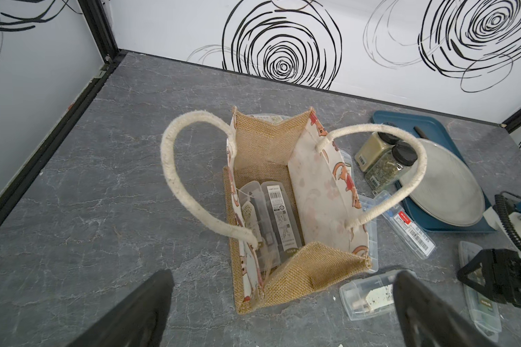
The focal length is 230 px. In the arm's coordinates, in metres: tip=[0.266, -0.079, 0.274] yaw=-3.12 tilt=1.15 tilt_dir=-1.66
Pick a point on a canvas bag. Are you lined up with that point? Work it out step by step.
Canvas bag: pixel (288, 152)
Going straight down, the gripper lands at: (235, 320)
Offset right in the picture ≈ 0.060 m
Offset up in the picture ≈ 0.223 m
Picture right, in the arm's axes = (cos(yaw), sin(yaw)) = (cos(-3.12), sin(-3.12)) = (-1.000, -0.022)
Picture up, in the arm's axes = (-sin(yaw), cos(yaw)) = (0.022, -1.000)
Move = offset right * picture right + offset up * picture up = 0.060 * (-1.000, -0.022) + 0.223 * (0.022, -1.000) = (-0.055, -0.224) m
New position = tip + move = (0.266, -0.079) + (-0.055, -0.224) = (0.211, -0.303) m
Length of the move = sqrt((-0.055)^2 + (-0.224)^2) = 0.231 m
Lined up (within 0.02 m)? 0.231 >= 0.02, so no
